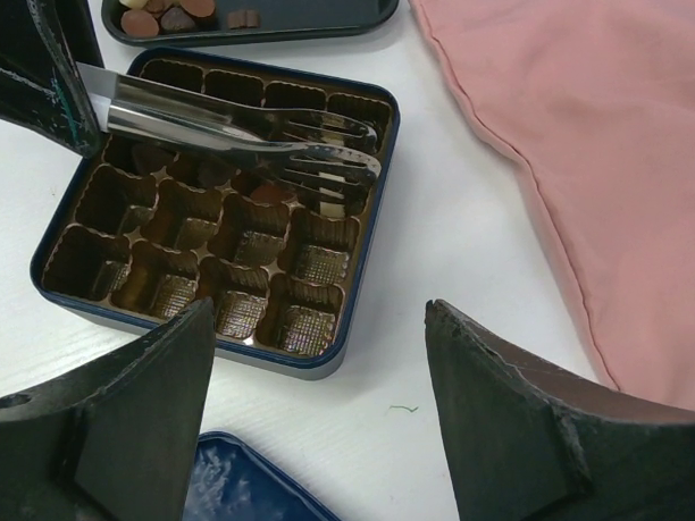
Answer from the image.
(1) To find the gold gridded insert in a copy of this photo flipped top-to-bottom, should you look on the right or left?
Solution: Left.
(2) If the photo were rotated a quarter turn clockwise, would the gold gridded insert end up nearer the bottom or top?
Solution: Top.
